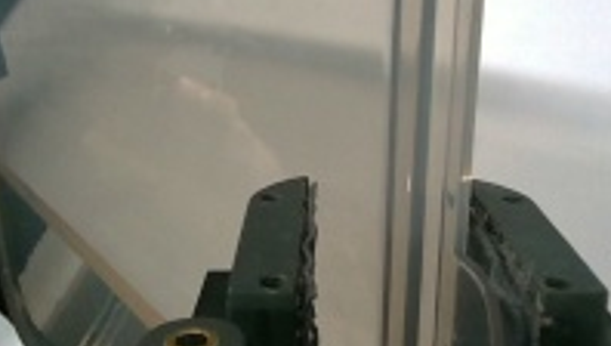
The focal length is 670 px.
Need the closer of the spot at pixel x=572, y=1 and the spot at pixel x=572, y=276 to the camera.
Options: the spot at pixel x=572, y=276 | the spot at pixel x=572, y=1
the spot at pixel x=572, y=276
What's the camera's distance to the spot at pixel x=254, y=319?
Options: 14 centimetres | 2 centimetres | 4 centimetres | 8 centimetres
8 centimetres
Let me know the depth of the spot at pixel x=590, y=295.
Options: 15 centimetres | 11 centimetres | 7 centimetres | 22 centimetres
7 centimetres
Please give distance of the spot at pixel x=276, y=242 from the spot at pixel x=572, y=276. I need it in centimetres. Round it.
4 centimetres
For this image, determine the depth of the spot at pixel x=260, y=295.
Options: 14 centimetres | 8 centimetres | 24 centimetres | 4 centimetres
8 centimetres
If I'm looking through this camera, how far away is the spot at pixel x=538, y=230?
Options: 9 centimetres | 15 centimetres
9 centimetres
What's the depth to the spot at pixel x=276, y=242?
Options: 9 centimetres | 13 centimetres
9 centimetres
